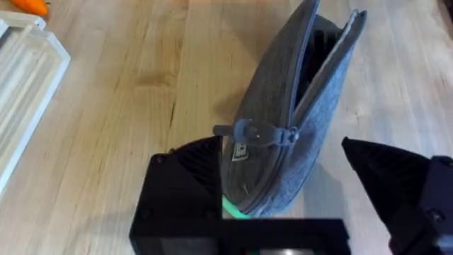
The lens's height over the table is 25 cm.
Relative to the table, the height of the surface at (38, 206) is 0 cm.
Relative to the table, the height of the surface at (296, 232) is 18 cm.
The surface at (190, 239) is 17 cm above the table.
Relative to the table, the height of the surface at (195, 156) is 14 cm.
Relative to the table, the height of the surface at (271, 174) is 9 cm.
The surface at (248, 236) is 18 cm above the table.
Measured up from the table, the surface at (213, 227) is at 17 cm.
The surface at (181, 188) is 16 cm above the table.
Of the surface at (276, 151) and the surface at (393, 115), the surface at (276, 151) is higher.
